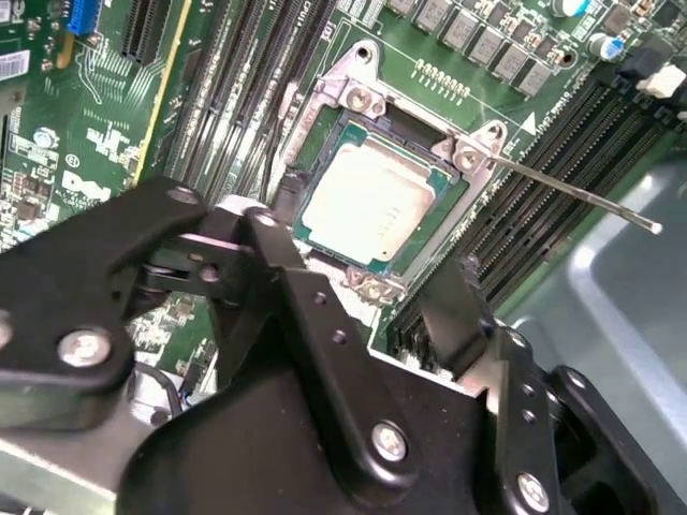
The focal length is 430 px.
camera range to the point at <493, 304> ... 7.8 in.
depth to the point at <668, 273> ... 5.8 in.
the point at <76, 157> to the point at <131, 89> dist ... 1.5 in.
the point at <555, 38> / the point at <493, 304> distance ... 4.4 in.
